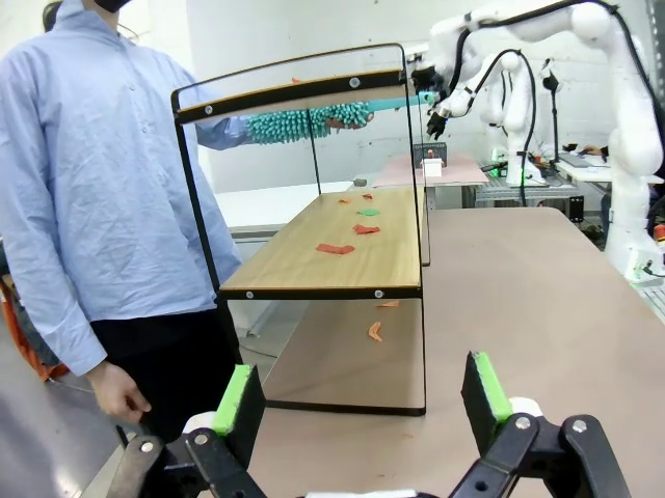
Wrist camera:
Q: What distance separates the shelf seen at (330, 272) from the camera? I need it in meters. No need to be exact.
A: Roughly 0.37 meters
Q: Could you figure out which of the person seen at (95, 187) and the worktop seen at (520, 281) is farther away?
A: The worktop
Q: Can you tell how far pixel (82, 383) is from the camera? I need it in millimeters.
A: Roughly 1845 millimeters
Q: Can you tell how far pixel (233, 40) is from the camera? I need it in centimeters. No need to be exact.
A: Roughly 212 centimeters
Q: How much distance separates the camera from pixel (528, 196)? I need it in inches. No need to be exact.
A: Roughly 70 inches
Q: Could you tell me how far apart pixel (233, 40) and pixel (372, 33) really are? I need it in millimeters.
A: Roughly 1512 millimeters
